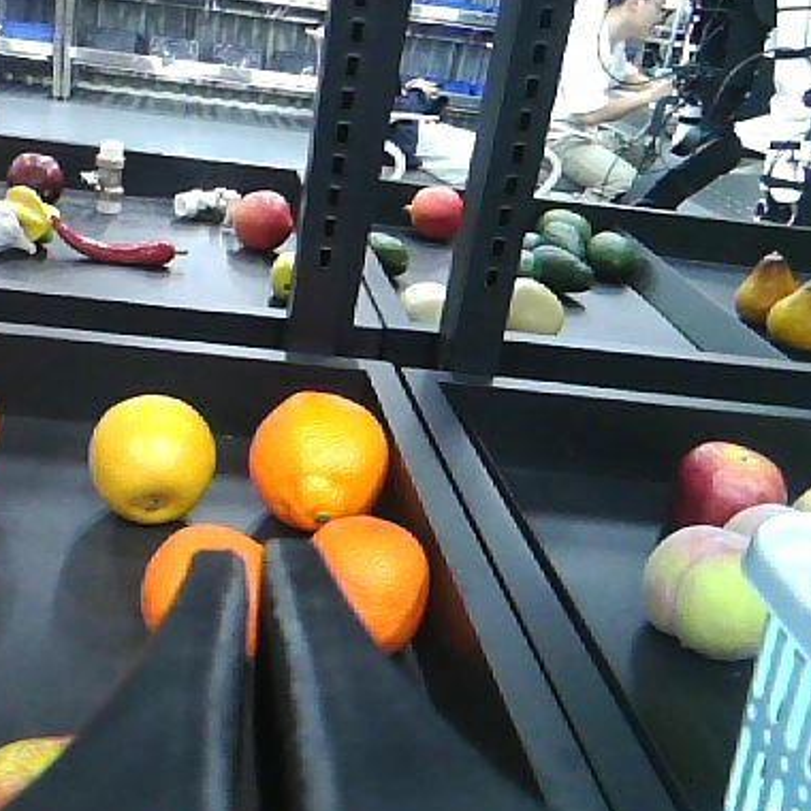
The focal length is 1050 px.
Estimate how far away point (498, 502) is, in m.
0.65
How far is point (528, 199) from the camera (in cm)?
81.1
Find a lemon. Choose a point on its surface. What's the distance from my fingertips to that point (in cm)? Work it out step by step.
Where the fingertips would meet: pixel (259, 615), depth ~ 12.0 cm
Lemon: pixel (154, 451), depth ~ 66.4 cm
Forward = object depth - fingertip depth = 66.4 - 12.0 = 54.4 cm
Right of the fingertips ~ -6.5 cm
Down from the fingertips ~ 3.2 cm
Total distance = sqrt(forward**2 + right**2 + down**2) = sqrt(54.4**2 + (-6.5)**2 + 3.2**2) = 54.9 cm
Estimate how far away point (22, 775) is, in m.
0.37
